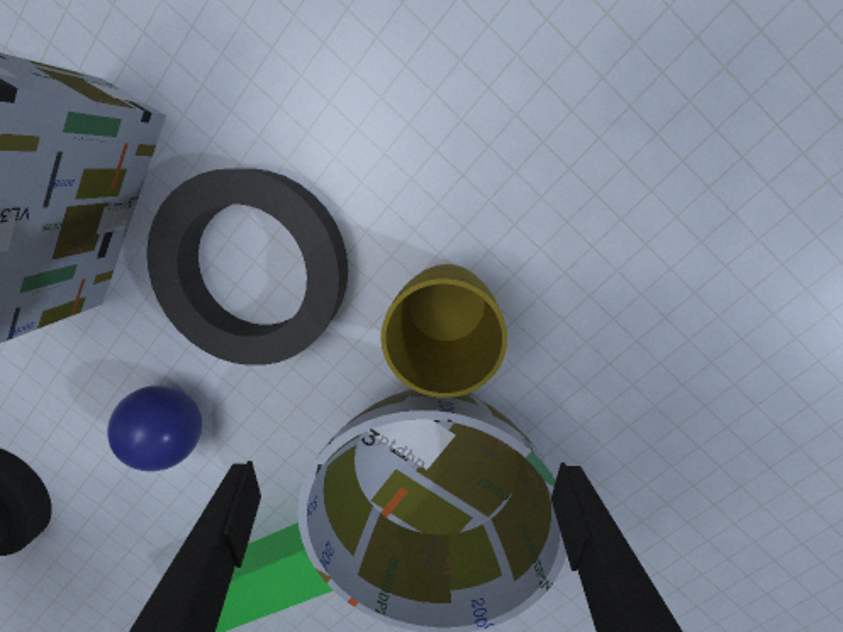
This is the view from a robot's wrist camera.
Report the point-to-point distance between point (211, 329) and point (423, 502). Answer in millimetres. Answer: 178 mm
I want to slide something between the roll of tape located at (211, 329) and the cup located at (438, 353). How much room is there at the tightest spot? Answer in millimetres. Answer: 34 mm
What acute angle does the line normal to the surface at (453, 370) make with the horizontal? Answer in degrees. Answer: 4°
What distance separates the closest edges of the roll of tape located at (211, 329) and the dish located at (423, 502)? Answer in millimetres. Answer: 49 mm
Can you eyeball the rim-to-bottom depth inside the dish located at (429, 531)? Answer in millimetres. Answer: 59 mm
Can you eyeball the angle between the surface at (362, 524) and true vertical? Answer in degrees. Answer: 19°
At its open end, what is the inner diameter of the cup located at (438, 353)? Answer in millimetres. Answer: 54 mm
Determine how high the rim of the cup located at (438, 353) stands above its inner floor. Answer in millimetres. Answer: 62 mm
